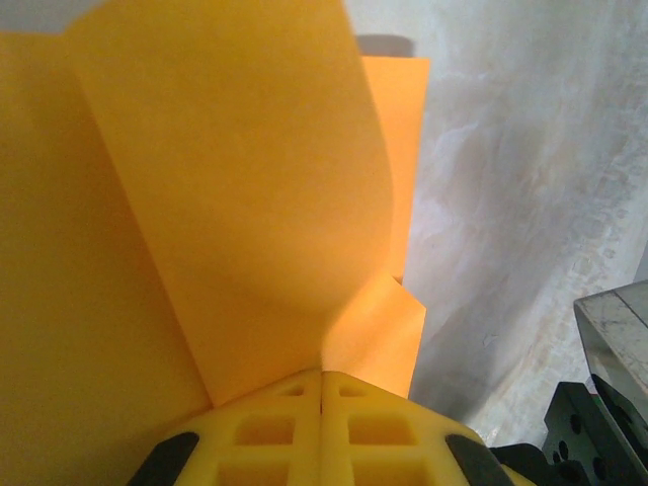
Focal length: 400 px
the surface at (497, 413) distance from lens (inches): 8.7
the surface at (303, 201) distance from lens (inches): 2.8
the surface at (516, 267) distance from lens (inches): 6.7
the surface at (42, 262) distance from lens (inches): 1.9
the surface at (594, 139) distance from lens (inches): 7.7
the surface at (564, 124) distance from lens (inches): 6.2
